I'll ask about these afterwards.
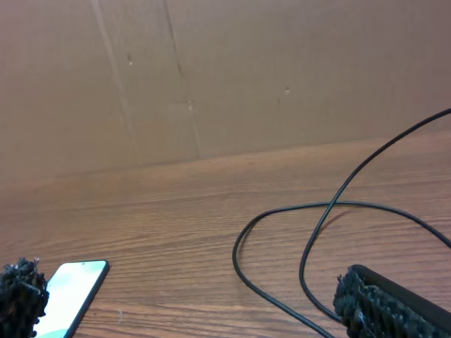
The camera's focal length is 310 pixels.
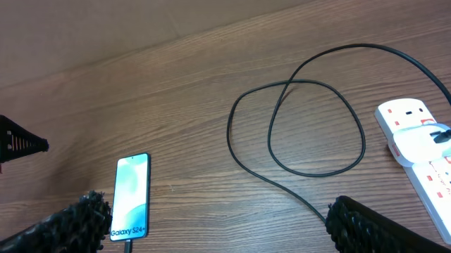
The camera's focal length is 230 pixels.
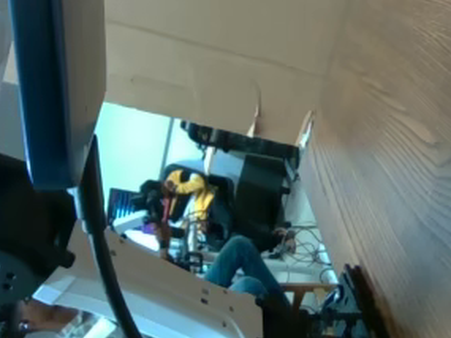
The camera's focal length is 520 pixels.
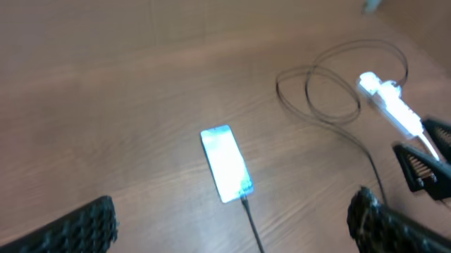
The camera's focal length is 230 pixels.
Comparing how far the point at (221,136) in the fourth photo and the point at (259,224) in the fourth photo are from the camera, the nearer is the point at (259,224) in the fourth photo.
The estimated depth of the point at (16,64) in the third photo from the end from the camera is 65.4 centimeters.
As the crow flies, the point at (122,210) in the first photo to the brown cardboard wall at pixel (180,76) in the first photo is 27.8 centimeters.
